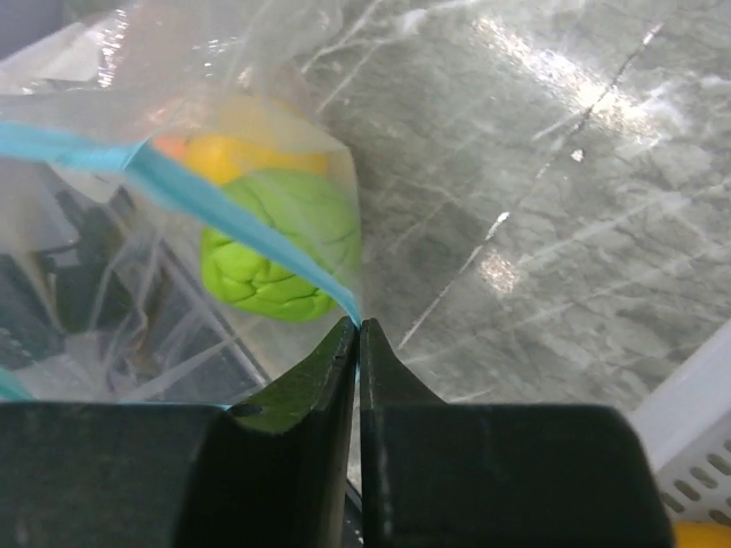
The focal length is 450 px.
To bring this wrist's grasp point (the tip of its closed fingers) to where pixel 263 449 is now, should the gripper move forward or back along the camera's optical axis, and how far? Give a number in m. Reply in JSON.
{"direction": "back", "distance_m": 0.106}

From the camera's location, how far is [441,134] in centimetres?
25.1

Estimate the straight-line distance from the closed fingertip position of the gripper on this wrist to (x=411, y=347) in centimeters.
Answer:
13.3

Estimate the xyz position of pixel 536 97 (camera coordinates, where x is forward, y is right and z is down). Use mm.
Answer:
(221, 80, -86)

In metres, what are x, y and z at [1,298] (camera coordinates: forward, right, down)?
(0.353, -0.296, 0.021)

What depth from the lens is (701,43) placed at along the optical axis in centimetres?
18.3

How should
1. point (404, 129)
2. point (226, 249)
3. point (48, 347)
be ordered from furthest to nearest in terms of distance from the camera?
point (48, 347)
point (404, 129)
point (226, 249)

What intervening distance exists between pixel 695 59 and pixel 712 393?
0.15 metres

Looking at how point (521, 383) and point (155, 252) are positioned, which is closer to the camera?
point (521, 383)

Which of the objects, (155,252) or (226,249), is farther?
(155,252)

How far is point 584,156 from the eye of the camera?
0.695 feet

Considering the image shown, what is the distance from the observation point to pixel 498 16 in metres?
0.23

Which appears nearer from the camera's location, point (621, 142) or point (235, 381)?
point (621, 142)

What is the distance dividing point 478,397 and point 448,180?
12.4cm

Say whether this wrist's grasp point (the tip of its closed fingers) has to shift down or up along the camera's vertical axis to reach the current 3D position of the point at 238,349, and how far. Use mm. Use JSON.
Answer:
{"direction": "down", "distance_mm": 46}

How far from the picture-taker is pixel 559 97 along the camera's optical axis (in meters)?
0.21

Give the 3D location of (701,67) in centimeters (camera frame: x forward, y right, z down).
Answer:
(18.4, 13.6, -8.4)

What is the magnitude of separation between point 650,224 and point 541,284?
0.183 ft

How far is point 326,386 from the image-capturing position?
0.290ft

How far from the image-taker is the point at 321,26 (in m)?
0.28

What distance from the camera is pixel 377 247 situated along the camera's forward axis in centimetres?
28.2

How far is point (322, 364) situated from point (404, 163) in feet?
0.61

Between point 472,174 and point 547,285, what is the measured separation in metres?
0.07

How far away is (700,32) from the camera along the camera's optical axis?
18.3 centimetres

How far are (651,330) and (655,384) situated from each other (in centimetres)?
2.5

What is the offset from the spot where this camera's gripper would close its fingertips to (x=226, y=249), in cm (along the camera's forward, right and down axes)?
(3.0, -5.4, -2.7)

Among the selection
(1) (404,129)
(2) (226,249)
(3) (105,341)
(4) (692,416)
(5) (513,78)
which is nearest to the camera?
(4) (692,416)
